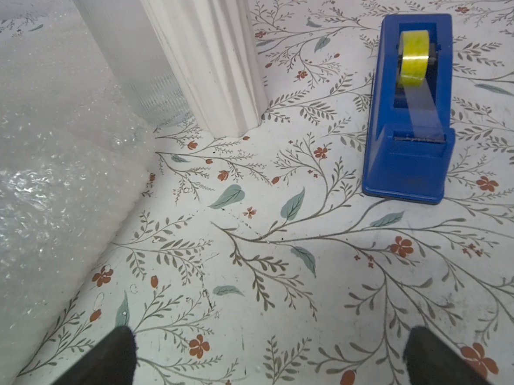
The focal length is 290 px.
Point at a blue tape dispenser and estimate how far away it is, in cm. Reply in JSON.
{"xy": [410, 139], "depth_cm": 19.5}
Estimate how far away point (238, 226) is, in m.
0.254
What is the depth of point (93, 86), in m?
0.401
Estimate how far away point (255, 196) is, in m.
0.268
